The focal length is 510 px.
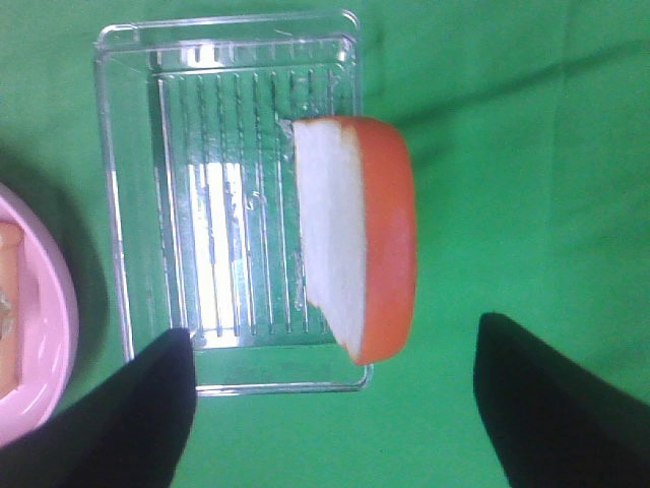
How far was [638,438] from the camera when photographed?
7.0 centimetres

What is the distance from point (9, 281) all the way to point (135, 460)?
0.267m

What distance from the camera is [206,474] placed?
338 millimetres

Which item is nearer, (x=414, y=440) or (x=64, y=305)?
(x=64, y=305)

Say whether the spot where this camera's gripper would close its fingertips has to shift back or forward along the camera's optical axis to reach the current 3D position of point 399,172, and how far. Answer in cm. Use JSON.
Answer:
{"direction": "forward", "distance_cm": 6.0}

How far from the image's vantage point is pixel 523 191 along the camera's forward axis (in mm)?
301

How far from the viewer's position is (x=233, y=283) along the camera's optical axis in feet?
1.040

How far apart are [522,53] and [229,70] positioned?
0.169m

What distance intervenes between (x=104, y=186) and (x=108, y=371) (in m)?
0.119

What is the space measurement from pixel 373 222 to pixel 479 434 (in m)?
0.215

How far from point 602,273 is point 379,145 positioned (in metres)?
0.201

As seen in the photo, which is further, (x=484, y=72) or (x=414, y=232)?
(x=484, y=72)

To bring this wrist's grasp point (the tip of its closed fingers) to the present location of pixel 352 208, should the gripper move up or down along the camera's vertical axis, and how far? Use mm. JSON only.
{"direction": "up", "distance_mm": 38}

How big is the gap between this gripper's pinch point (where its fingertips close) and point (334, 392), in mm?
218

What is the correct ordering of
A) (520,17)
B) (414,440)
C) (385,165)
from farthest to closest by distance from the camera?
(414,440), (520,17), (385,165)

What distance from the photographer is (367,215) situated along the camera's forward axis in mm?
177

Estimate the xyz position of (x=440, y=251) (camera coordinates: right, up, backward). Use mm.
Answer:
(70, -16, -309)

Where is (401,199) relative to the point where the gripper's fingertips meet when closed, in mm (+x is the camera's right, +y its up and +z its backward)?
(27, 41, -58)

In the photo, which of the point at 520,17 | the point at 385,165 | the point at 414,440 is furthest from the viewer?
the point at 414,440

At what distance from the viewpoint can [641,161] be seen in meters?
0.296

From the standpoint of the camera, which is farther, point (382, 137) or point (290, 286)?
point (290, 286)

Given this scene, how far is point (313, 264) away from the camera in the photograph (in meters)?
0.273

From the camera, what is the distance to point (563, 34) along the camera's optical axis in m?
0.288

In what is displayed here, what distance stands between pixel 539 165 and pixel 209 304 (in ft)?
0.711

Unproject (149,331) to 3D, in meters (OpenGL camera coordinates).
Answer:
(-0.111, -0.067, -0.324)

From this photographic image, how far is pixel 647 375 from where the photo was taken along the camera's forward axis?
0.314m

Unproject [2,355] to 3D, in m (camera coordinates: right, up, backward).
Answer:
(-0.194, -0.078, -0.309)
